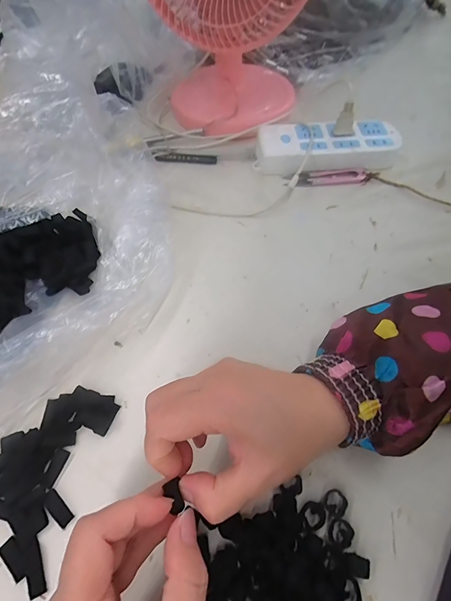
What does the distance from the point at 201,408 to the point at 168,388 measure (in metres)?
0.029

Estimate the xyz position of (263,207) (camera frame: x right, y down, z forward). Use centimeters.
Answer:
(4.6, -11.3, 39.6)

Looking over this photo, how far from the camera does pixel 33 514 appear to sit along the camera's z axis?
0.738 feet

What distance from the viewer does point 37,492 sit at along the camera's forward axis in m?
0.231

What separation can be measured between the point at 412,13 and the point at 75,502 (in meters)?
0.969

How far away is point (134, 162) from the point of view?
38.4cm

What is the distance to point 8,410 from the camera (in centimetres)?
26.2

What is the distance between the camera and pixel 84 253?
1.111 ft

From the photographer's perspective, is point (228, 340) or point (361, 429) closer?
point (361, 429)

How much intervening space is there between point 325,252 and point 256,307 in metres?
0.106

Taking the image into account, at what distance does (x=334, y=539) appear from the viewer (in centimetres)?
21.7

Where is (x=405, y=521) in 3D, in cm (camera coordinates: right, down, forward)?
(12.1, 14.8, 21.9)

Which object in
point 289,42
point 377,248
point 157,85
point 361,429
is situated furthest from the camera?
point 289,42

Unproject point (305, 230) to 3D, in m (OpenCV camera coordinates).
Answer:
(0.092, -0.080, 0.375)

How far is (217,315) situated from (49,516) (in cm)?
19.8

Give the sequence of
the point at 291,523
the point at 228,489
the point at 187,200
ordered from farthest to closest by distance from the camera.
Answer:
the point at 187,200 > the point at 291,523 > the point at 228,489

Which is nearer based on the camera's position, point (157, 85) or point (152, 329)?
point (152, 329)

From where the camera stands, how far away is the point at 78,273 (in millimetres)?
332

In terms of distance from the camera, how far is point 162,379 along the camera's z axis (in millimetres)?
287

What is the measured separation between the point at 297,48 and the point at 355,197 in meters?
0.378

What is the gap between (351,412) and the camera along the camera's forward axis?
189 mm

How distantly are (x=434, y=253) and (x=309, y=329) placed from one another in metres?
0.170

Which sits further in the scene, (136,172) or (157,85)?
(157,85)
